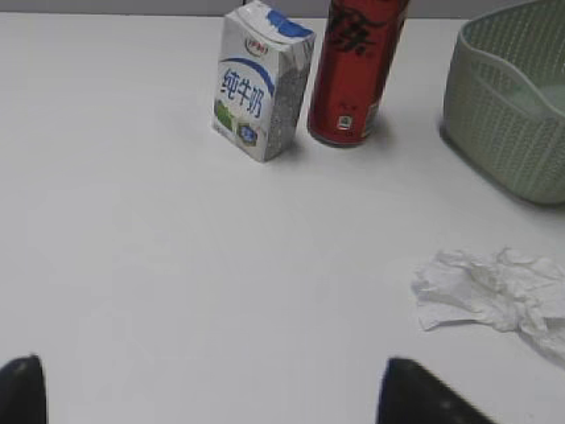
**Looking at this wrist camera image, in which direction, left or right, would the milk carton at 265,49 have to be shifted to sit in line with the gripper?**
left

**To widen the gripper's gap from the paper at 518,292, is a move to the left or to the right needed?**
left

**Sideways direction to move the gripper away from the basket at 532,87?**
left

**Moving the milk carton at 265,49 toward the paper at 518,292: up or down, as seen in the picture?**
down

